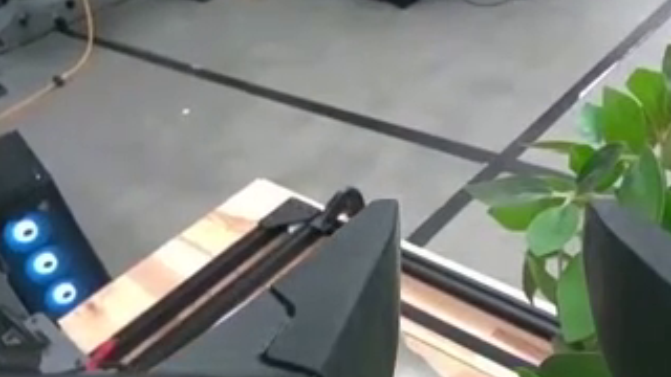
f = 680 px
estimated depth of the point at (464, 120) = 260 cm.
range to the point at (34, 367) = 70 cm.
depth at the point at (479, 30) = 320 cm.
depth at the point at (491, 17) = 329 cm.
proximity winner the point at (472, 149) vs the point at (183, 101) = The point at (472, 149).
